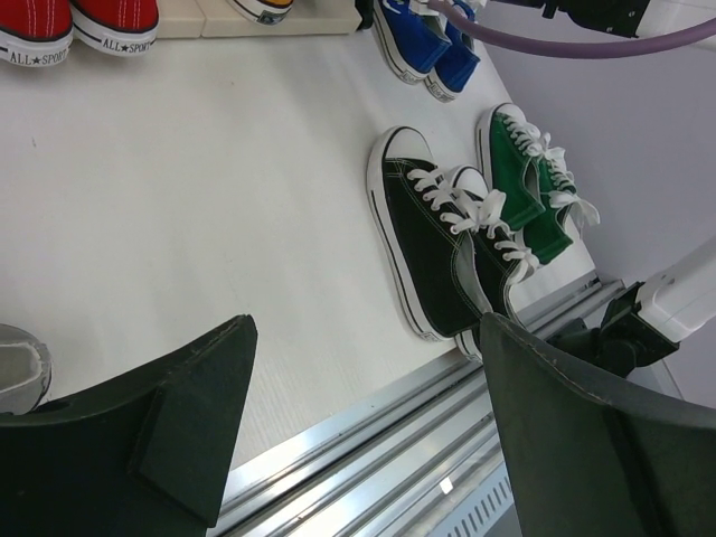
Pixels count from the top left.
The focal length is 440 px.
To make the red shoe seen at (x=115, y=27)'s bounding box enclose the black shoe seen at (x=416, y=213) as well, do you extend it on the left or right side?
right

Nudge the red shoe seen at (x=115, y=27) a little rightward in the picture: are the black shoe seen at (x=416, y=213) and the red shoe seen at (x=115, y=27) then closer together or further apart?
closer together

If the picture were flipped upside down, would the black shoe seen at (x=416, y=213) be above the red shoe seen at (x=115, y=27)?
yes

